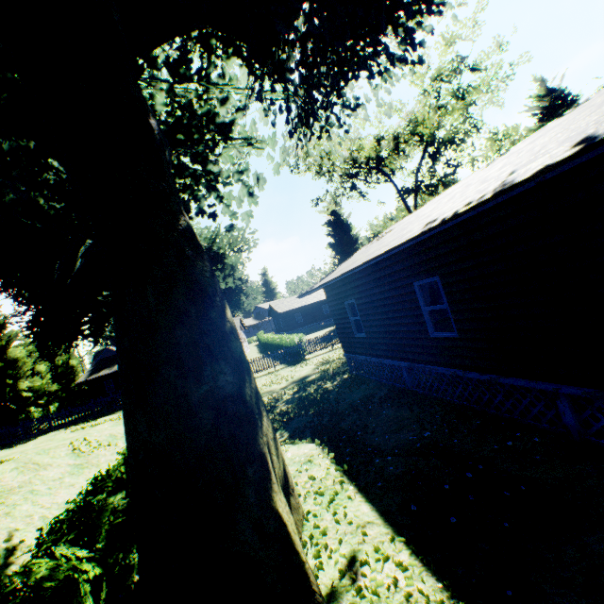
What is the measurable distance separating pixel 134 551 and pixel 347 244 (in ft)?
151

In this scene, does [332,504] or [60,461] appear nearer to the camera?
[332,504]

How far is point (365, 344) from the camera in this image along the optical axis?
12.5 m

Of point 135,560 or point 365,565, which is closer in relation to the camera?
point 365,565

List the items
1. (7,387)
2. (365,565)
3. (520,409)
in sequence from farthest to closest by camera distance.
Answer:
(7,387) → (520,409) → (365,565)

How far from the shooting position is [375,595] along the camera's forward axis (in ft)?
11.0

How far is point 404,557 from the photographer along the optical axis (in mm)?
3705

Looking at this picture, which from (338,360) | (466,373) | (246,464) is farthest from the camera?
(338,360)

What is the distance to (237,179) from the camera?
11781mm

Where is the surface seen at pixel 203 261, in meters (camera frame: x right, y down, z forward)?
(-1.40, -0.57, 4.28)

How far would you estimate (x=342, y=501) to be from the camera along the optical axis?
5.08 m

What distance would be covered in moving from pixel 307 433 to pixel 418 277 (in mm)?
5801

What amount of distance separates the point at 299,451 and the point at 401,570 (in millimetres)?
4079

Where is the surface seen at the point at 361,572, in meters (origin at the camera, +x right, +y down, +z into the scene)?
(0.72, 3.25, 3.63)

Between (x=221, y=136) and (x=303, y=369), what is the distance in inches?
560

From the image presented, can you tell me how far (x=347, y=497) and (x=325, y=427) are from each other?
4.39 meters

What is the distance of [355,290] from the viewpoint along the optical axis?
1199 centimetres

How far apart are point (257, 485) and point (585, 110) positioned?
8770 millimetres

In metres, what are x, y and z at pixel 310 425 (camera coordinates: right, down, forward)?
(0.29, 4.03, 9.88)

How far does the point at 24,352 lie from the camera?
38.0 metres

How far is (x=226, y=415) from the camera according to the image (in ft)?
12.0

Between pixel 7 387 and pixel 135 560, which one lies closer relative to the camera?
pixel 135 560

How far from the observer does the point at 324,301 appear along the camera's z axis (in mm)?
51844
